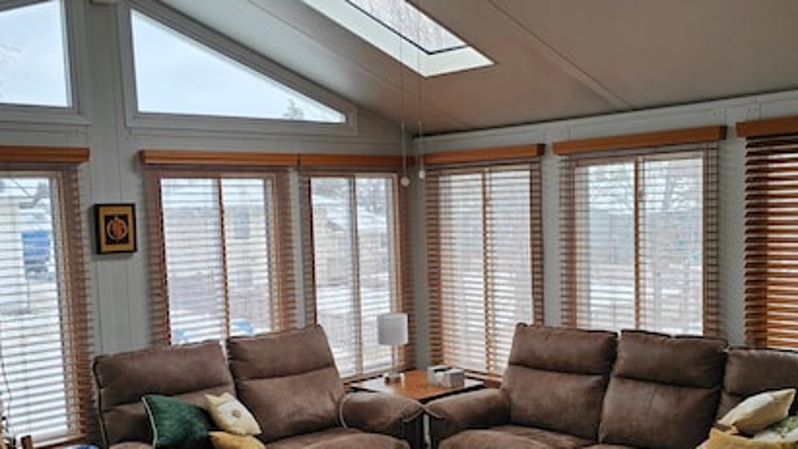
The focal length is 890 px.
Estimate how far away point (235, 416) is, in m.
4.592
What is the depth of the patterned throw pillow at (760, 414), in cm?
391.6
